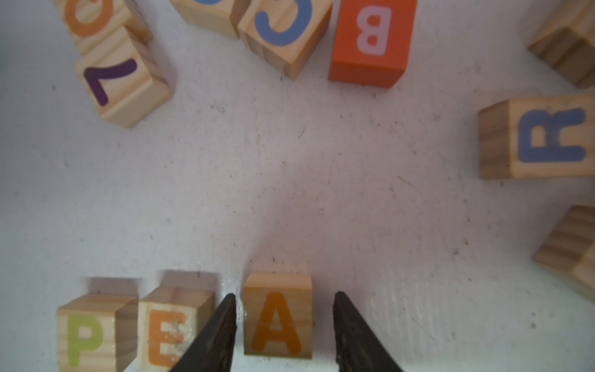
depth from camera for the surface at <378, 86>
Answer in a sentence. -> I'd say 9.8 cm.
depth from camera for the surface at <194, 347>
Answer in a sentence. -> I'd say 6.5 cm.
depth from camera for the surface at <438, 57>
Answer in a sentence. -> I'd say 9.8 cm.
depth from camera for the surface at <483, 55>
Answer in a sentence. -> I'd say 9.6 cm.
